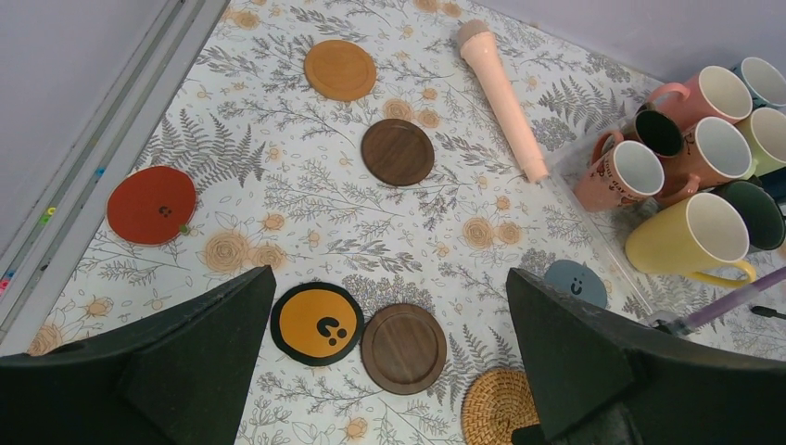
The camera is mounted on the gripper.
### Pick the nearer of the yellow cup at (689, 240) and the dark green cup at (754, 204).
the yellow cup

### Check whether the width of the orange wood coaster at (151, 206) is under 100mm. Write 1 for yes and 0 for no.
1

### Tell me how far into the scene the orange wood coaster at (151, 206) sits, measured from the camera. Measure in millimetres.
about 395mm

